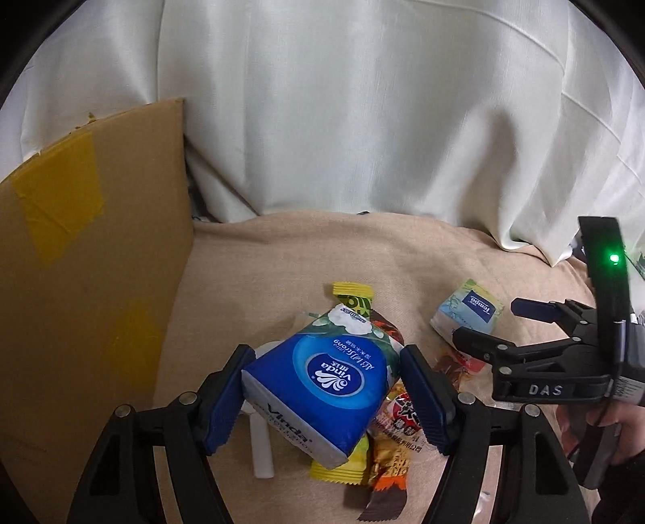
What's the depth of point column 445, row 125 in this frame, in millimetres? 192 millimetres
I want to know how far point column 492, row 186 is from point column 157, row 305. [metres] 0.358 metres
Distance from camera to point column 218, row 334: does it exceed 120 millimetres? yep
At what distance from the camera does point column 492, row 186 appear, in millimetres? 230 millimetres
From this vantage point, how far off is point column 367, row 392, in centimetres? 9.1 centimetres
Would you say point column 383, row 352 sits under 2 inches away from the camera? nope
